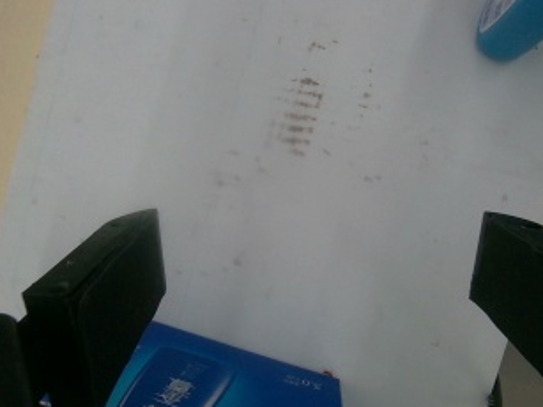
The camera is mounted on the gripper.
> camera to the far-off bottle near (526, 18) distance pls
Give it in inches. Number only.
11.0
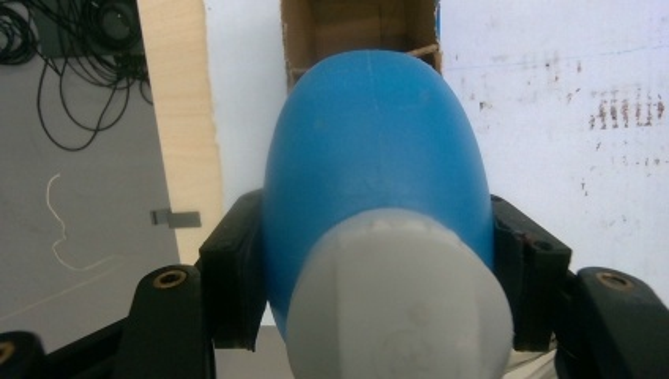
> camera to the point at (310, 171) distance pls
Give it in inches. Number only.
3.1
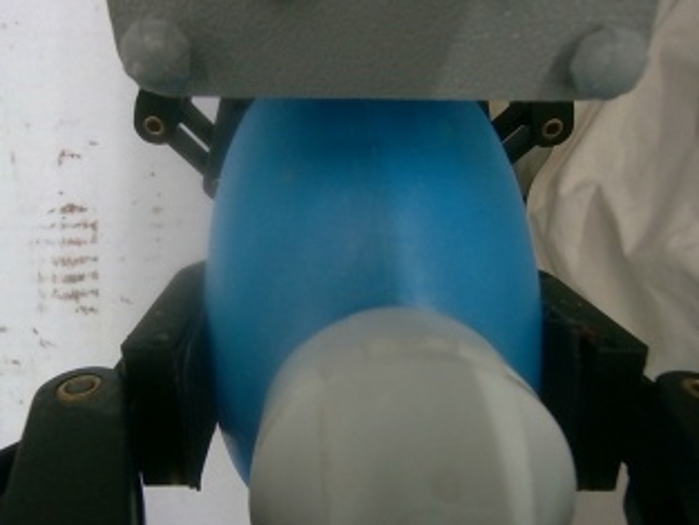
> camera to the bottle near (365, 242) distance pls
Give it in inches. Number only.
2.8
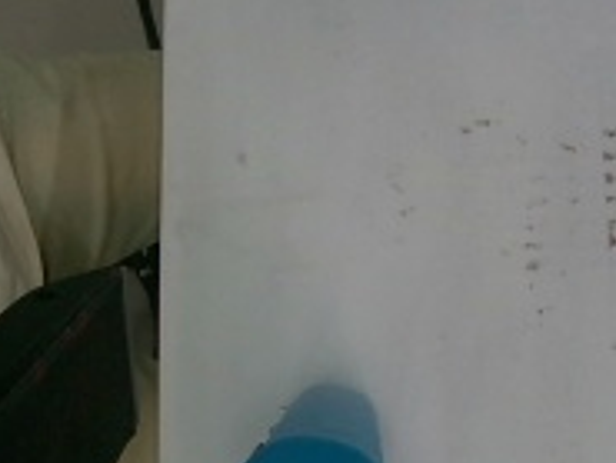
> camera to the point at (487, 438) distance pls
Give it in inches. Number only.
13.9
